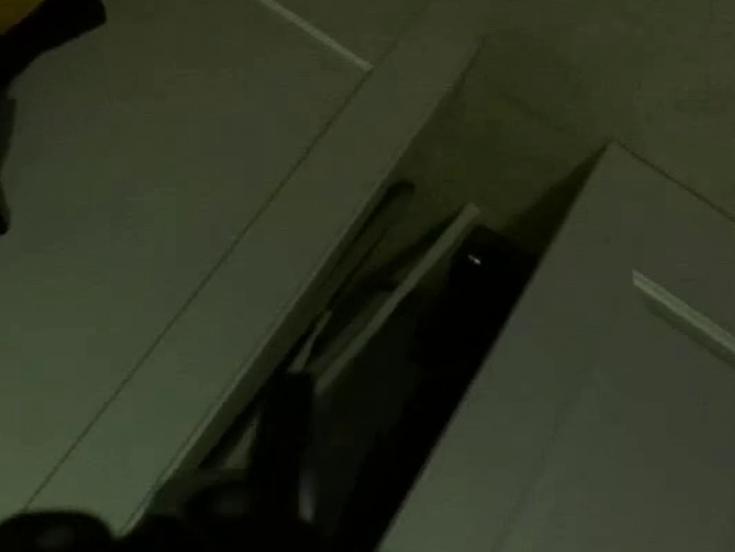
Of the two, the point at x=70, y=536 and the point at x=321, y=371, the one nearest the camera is the point at x=70, y=536.
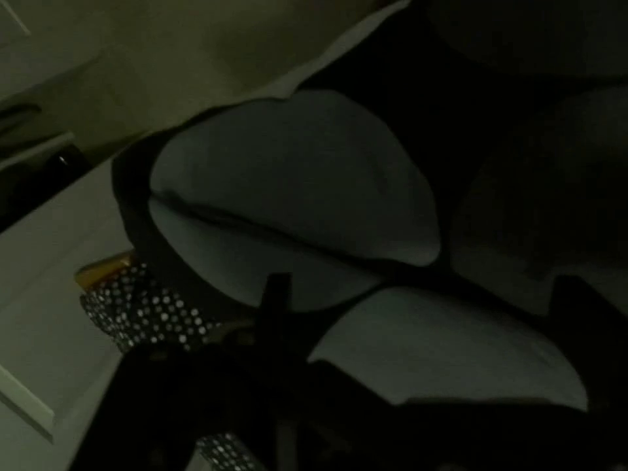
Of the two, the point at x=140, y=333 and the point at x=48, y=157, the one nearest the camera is the point at x=140, y=333.
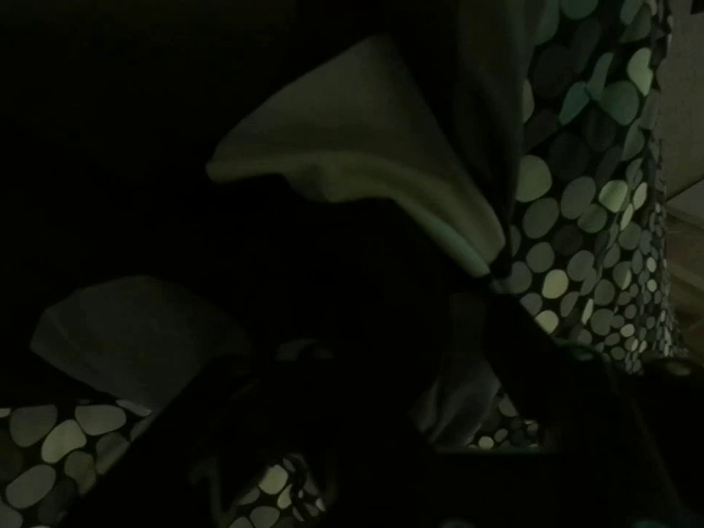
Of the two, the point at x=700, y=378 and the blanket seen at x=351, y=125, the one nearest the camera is the point at x=700, y=378.
